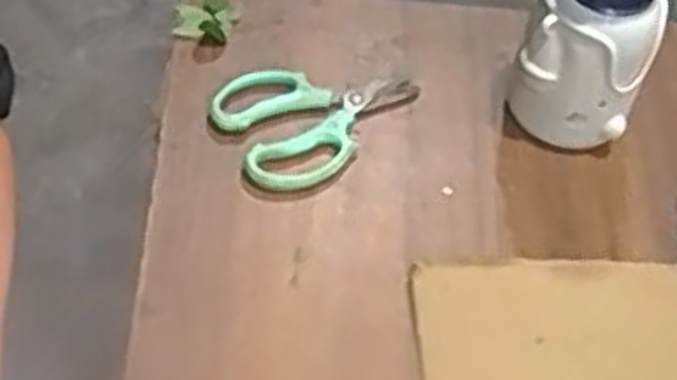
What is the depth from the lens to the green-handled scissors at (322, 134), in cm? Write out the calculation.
Edge pixels: (220, 88), (414, 100)
Actual size across the line of sight ~ 14.2 cm
Apparent size = sqrt((414 - 220)**2 + (100 - 88)**2) = 194 px
Focal length ~ 1140 px
Depth = focal length * actual size / apparent size = 1140 * 14.2 / 194 = 83.4 cm
